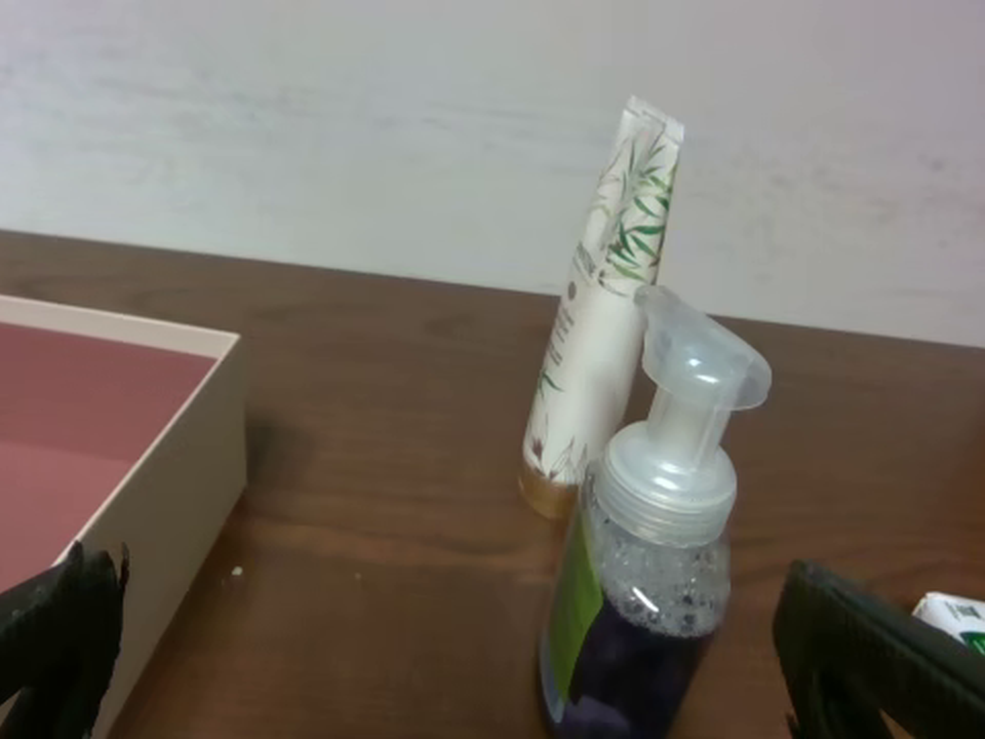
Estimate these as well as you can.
Dragging both straight at the camera, does the tall white lotion tube reach it after the pump soap bottle at pixel (641, 596)?
Yes.
Sliding a ruler held flat across the picture from its top edge downward, which of the pump soap bottle at pixel (641, 596) or the tall white lotion tube does the ruler reach first?
The tall white lotion tube.
Compared with the pump soap bottle at pixel (641, 596), does the tall white lotion tube have more room between it and the photo's top edge?
No.
Someone ordered these by distance from the lens, farthest first: the pump soap bottle at pixel (641, 596), then the tall white lotion tube. Is that wrong or correct?
Wrong.
